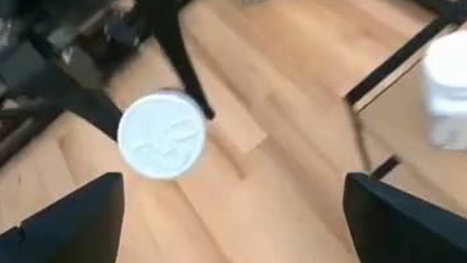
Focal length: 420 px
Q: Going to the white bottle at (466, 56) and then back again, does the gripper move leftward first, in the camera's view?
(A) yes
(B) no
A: B
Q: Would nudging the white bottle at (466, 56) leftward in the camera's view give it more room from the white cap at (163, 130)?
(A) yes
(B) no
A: B
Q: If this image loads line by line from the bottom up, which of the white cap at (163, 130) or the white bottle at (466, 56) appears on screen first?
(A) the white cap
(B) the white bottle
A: A
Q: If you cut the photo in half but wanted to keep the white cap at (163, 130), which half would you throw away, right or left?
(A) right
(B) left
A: A
